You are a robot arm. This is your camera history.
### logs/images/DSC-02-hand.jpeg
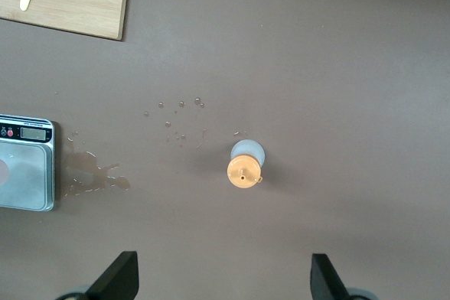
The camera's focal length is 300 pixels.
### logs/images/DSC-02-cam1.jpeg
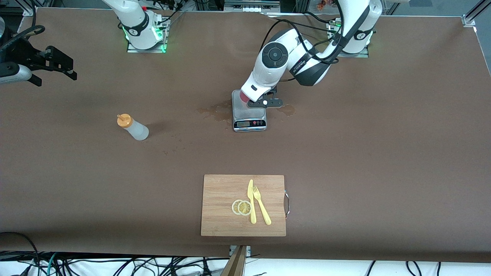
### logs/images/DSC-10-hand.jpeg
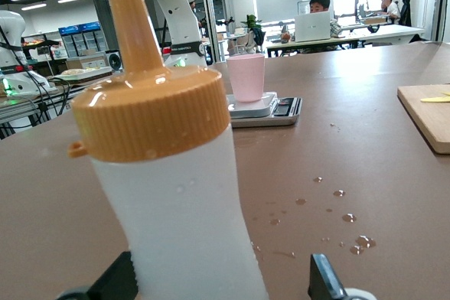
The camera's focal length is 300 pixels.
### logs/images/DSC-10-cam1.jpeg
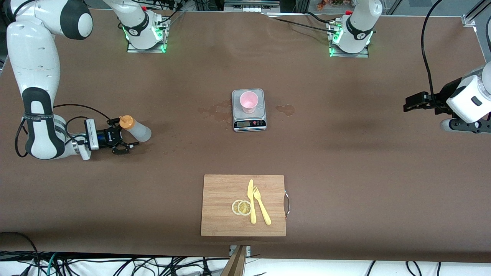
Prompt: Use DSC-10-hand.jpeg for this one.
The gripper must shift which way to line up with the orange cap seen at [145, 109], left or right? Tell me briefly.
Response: Left, as far as I can tell.

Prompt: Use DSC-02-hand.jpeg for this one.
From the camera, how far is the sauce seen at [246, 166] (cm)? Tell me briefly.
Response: Estimated at 45.8cm.

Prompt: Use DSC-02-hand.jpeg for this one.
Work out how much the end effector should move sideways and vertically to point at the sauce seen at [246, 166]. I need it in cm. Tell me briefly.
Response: Slide 1.2cm right and 0.5cm up.

